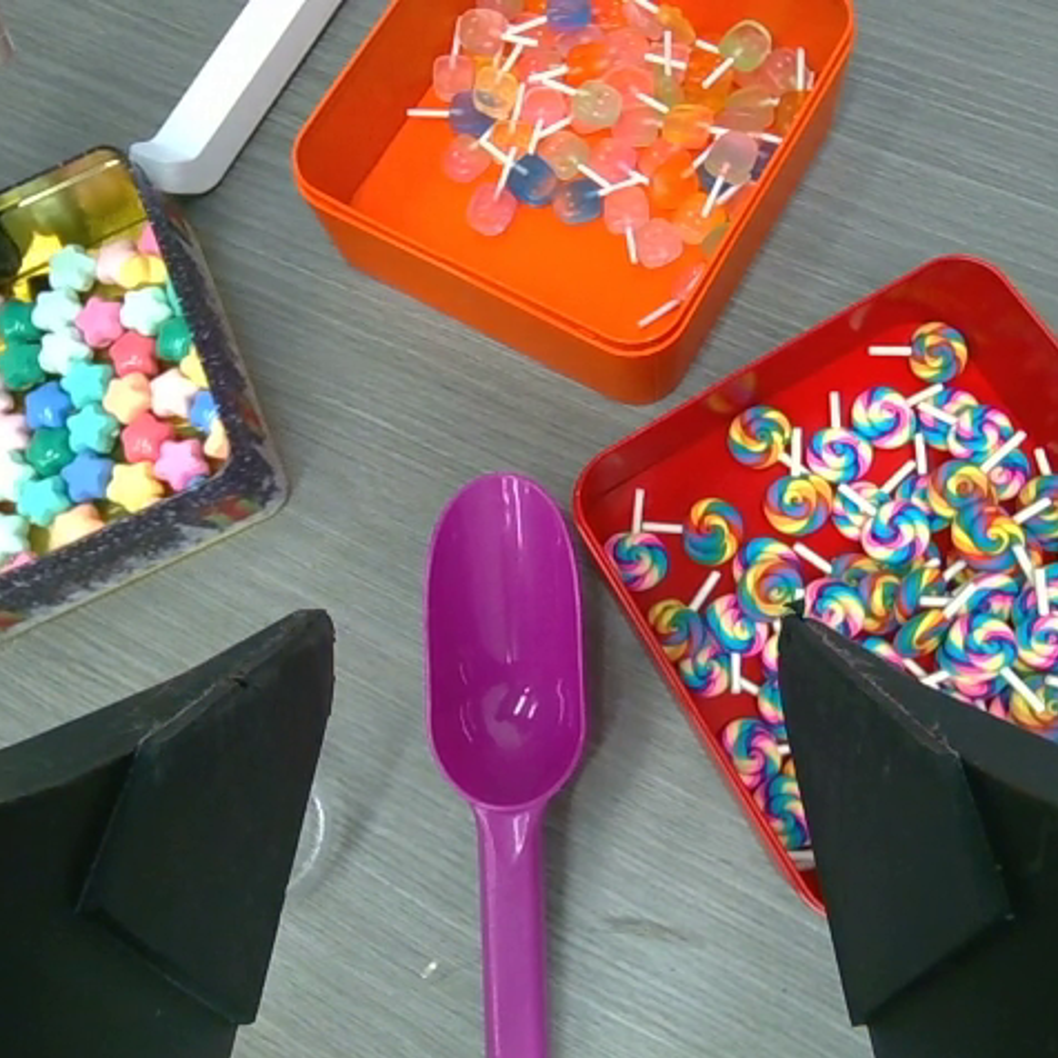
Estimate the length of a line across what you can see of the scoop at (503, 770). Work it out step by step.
Real size ~ 4.7 cm
Opposite edges: (444, 772), (575, 768)
Apparent size = sqrt((575 - 444)**2 + (772 - 768)**2) = 131 px
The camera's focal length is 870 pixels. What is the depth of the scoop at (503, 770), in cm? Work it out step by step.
Depth = focal length * real size / apparent size = 870 * 4.7 / 131 = 31.2 cm
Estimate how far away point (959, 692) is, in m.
0.327
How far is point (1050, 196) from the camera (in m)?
0.386
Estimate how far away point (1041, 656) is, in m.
0.321
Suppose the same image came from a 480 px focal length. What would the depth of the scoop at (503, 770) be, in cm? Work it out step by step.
Depth = focal length * real size / apparent size = 480 * 4.7 / 131 = 17.2 cm
